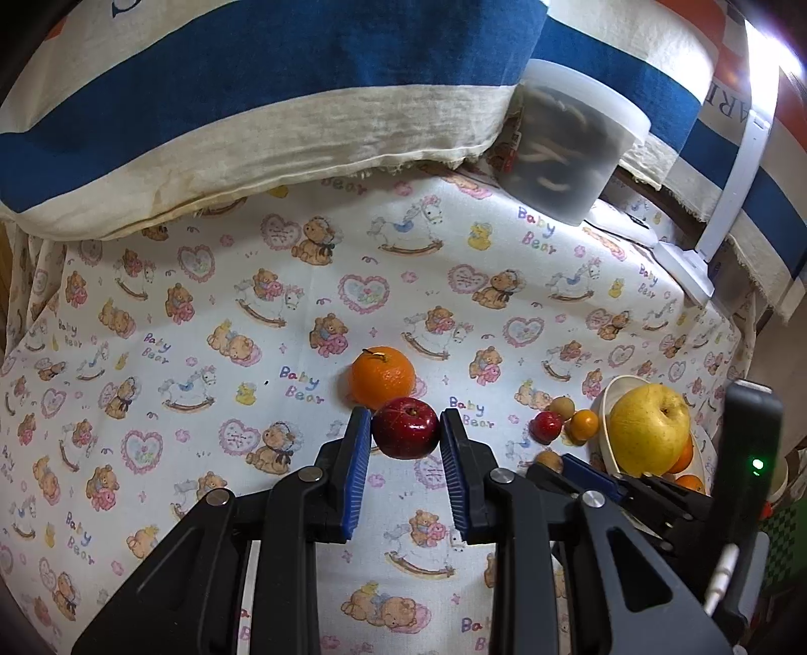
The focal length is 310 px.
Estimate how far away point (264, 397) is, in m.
0.20
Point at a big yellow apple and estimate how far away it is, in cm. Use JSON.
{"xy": [648, 421], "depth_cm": 18.2}
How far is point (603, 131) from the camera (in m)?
0.13
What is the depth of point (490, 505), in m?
0.07
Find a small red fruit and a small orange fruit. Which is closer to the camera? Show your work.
Small red fruit: pixel (404, 426), depth ≈ 11.2 cm
Small orange fruit: pixel (382, 374), depth ≈ 20.1 cm
Comparison: 11.2 < 20.1
Closer to the camera: small red fruit
